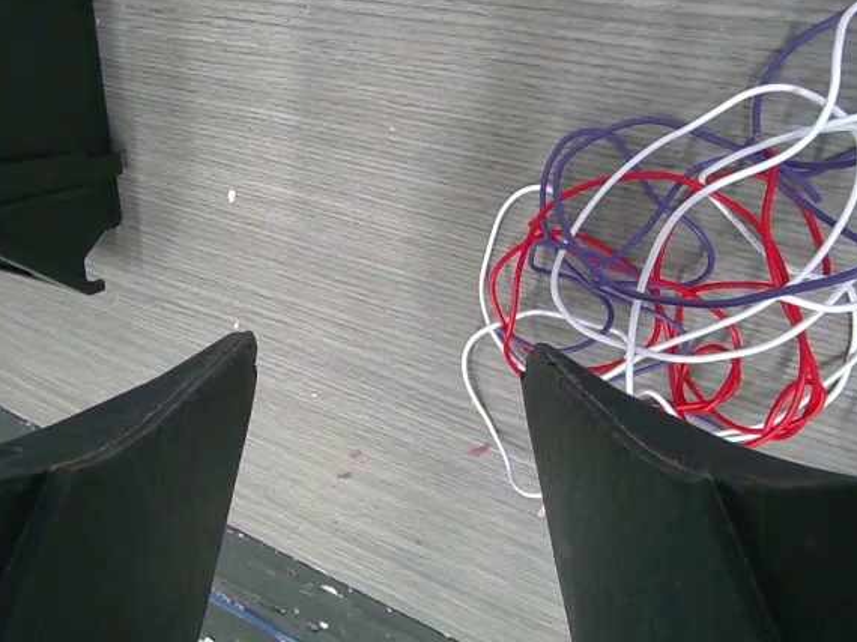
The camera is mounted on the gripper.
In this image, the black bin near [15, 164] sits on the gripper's left.
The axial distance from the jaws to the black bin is 93mm.
